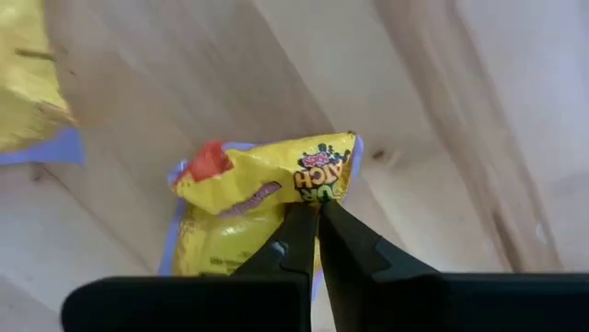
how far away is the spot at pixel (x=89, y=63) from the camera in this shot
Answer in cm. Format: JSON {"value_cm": 9.5}
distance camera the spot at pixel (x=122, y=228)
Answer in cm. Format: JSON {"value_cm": 11.5}
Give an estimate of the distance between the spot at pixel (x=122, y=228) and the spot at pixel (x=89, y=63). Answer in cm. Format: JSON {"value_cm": 6.0}
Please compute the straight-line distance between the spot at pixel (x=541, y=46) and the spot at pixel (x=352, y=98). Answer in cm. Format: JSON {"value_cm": 7.0}
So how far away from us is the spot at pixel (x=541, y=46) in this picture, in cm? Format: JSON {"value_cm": 10.7}
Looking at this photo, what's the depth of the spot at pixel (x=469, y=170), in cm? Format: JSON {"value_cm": 12.1}
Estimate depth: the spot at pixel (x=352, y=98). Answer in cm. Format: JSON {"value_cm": 10.7}
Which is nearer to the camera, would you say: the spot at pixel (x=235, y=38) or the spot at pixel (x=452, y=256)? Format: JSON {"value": "spot at pixel (x=235, y=38)"}
